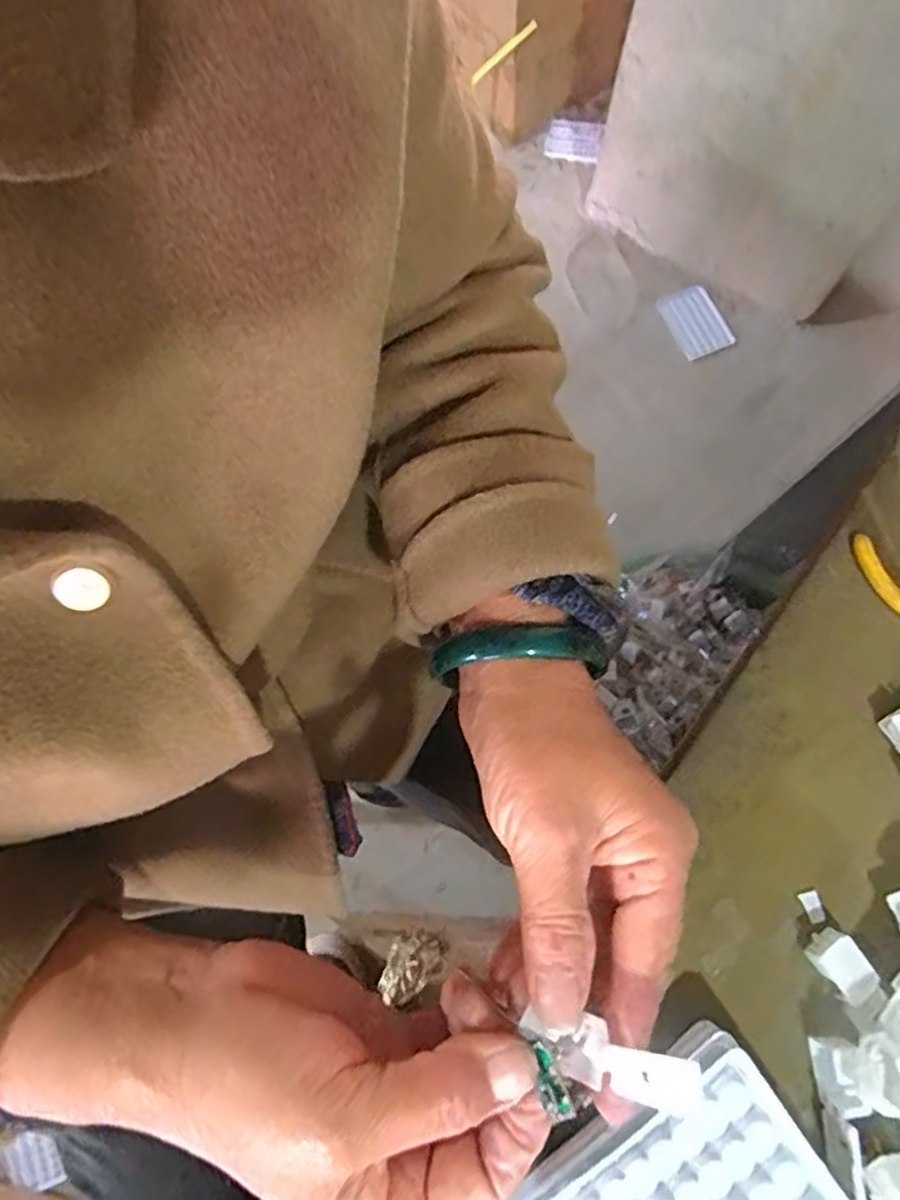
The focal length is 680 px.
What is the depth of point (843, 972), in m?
0.283
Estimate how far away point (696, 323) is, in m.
1.157
